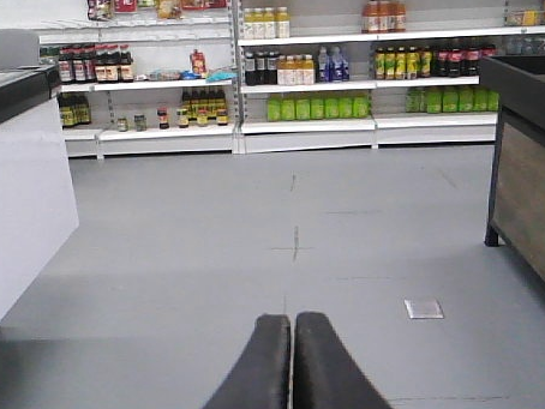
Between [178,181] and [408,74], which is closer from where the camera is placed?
[178,181]

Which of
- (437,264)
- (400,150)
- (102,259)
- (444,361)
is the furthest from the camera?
(400,150)

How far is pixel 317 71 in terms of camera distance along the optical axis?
4.000m

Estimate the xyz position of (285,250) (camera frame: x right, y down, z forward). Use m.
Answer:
(0.051, 0.193, 2.498)

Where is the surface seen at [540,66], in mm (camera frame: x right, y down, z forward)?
(998, -515, 2207)

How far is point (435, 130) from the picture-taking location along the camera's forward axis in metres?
3.885

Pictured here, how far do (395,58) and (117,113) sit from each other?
6.477 feet

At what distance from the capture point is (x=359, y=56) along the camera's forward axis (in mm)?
4127

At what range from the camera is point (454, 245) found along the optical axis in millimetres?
2455

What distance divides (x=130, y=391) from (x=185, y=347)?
23.8 centimetres

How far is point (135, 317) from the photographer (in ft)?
6.716

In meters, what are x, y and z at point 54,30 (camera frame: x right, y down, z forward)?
(-1.491, -1.194, 4.153)

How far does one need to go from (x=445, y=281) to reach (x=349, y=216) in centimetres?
74.1

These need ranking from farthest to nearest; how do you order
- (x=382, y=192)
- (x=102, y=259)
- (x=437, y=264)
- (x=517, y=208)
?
(x=382, y=192) → (x=102, y=259) → (x=437, y=264) → (x=517, y=208)

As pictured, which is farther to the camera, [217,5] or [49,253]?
[217,5]

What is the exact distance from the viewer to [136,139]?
400.0cm

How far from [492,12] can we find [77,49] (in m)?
2.767

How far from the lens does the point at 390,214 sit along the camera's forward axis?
2.827 m

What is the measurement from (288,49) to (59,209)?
261.3 centimetres

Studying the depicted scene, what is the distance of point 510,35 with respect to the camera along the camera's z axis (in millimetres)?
3939

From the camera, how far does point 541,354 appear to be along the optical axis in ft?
5.608

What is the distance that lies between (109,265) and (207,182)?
109.6cm
